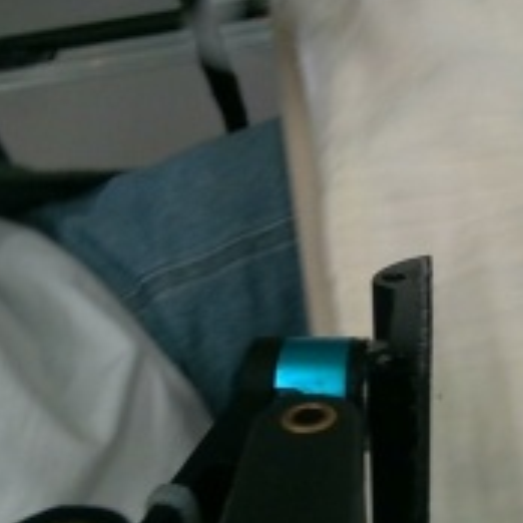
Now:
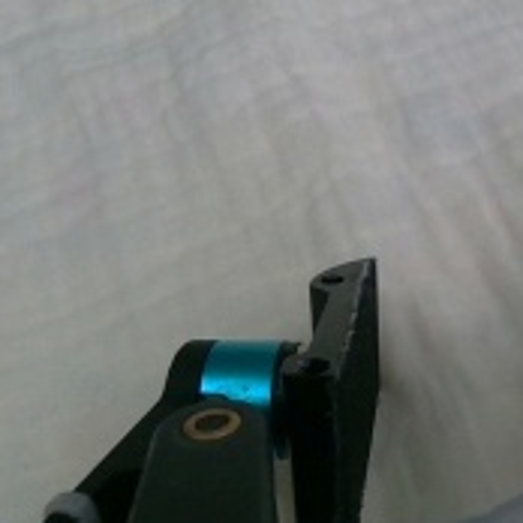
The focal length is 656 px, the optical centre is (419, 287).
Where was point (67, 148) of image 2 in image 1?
out of view
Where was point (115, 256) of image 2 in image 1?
out of view
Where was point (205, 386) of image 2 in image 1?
on the gripper
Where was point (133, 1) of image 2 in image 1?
out of view
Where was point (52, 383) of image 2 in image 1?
out of view
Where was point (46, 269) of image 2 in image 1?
out of view
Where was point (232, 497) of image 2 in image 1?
on the gripper
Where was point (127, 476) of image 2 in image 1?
on the gripper
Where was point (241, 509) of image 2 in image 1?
on the gripper
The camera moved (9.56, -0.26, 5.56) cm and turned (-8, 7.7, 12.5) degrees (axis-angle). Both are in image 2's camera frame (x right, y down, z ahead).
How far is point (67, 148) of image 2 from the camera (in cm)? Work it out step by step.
In image 1: out of view, so can't triangulate
Depth ≈ 13.8 cm
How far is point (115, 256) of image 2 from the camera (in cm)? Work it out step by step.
In image 1: out of view, so can't triangulate
Depth ≈ 12.6 cm
